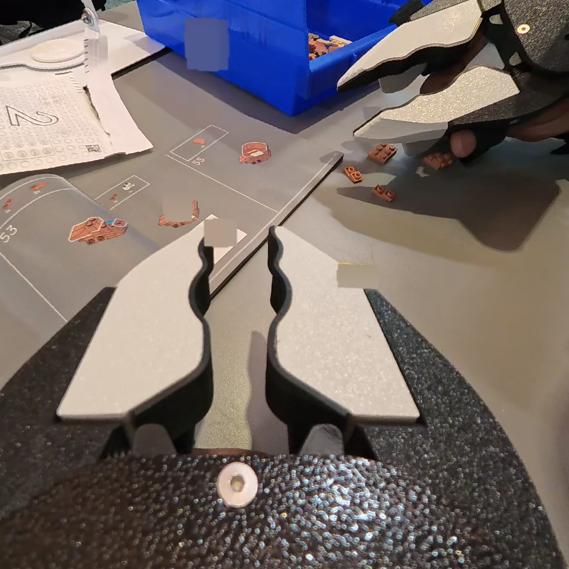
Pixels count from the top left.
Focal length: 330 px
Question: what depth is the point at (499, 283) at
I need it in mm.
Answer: Approximately 229 millimetres

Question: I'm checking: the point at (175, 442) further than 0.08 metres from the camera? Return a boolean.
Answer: True

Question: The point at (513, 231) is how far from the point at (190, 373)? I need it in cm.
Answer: Approximately 26.6 centimetres

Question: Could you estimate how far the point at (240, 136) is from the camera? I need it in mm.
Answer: Approximately 288 millimetres

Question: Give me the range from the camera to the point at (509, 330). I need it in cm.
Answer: Approximately 21.0 centimetres

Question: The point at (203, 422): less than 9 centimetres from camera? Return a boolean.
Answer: False

